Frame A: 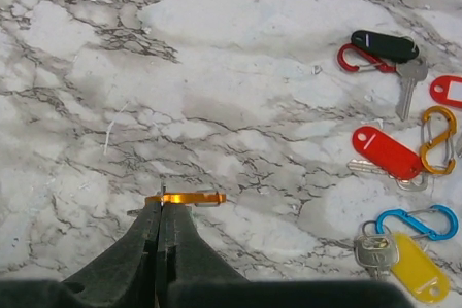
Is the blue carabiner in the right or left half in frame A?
right
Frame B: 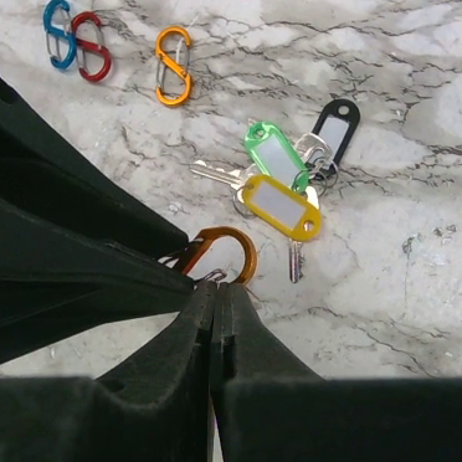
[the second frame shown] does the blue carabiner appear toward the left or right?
left
